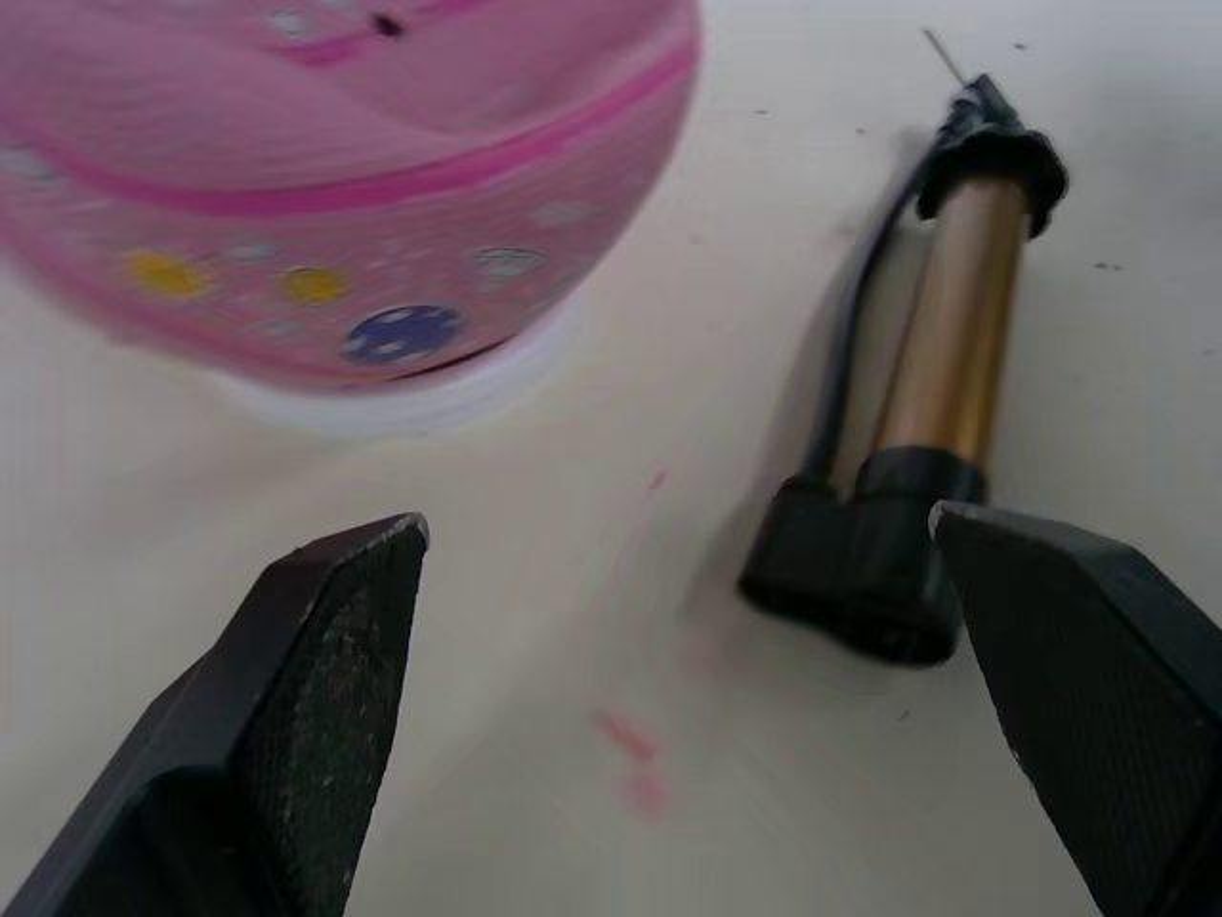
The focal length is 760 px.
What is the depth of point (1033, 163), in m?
0.23
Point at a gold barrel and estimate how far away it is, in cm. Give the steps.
Position in the image: (948, 371)
Edge pixels: (913, 309), (1007, 327)
Size in the image = √((1007 - 913)² + (327 - 309)²) = 96 px
Actual size ≈ 2.4 cm
Distance from the camera = focal length · actual size / size in the image = 760 · 2.4 / 96 = 19.0 cm
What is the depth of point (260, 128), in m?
0.10
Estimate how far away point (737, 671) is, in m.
0.15
